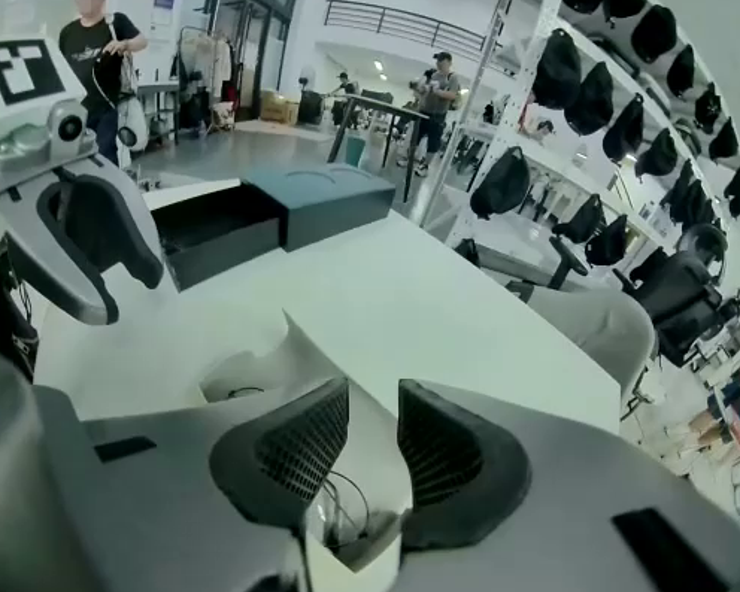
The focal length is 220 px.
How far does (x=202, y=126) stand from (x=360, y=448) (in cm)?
421.0

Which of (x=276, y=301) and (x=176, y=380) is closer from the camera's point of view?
(x=176, y=380)

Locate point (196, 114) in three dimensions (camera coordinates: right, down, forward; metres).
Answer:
(-2.579, -2.572, 2.192)

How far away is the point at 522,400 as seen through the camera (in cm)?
22.3

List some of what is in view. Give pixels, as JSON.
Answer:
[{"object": "glasses", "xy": [336, 507]}]

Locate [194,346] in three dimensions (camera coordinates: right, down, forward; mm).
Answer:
(-163, 51, 181)

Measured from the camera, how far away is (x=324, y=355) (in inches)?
8.48

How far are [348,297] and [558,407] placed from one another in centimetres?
29.8

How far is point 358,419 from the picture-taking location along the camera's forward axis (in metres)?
0.181

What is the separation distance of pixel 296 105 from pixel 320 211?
5.809 metres

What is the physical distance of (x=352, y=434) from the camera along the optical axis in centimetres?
17.2

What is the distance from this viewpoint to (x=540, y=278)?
34.87 inches

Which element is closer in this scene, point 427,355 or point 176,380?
point 176,380

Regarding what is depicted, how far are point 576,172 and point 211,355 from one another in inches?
43.88

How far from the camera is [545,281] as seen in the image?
0.878m

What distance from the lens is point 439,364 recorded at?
0.238 meters

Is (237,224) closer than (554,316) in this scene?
Yes

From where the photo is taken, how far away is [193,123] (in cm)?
227.9
